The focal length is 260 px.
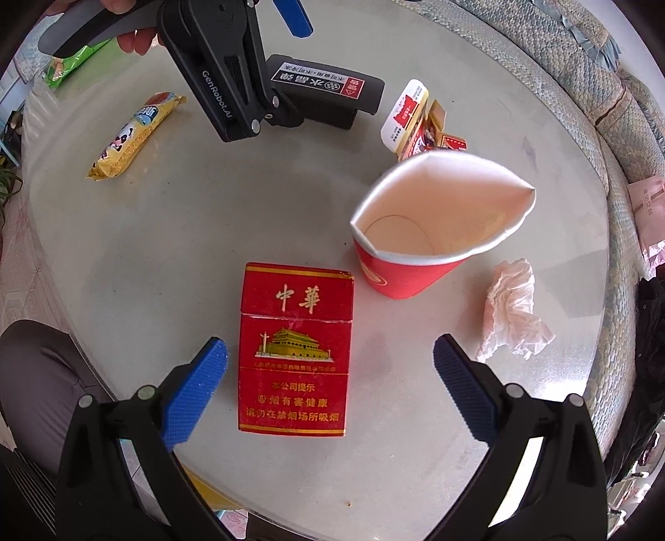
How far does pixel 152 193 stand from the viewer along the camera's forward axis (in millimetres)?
146

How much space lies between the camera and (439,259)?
70 mm

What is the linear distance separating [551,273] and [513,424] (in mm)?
218

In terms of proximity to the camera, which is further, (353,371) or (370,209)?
(353,371)

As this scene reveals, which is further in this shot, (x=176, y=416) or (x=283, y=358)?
(x=283, y=358)

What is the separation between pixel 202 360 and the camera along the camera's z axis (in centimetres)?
8.6

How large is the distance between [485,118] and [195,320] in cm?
33.4

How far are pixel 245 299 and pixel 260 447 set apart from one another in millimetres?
95

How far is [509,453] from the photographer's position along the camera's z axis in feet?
0.127

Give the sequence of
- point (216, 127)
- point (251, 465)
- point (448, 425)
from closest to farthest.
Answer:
point (216, 127), point (251, 465), point (448, 425)

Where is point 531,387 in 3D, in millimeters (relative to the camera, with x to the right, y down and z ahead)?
(176, 107, 157)

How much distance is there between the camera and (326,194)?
16.3cm

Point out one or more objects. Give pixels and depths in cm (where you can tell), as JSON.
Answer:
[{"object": "trouser leg", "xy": [37, 370]}, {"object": "red cigarette pack", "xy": [296, 349], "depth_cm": 11.8}, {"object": "green packet", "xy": [67, 67]}, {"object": "squashed red paper cup", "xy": [423, 232]}, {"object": "crumpled tissue", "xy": [513, 310], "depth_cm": 14.0}, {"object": "yellow snack wrapper", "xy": [133, 135], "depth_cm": 13.2}]

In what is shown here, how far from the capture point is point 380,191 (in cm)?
7.5

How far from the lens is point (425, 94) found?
0.413ft

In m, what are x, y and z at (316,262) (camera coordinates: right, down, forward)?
(-0.010, -0.003, 0.153)

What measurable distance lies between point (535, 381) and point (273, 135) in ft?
0.991

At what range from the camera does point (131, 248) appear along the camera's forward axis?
136 mm
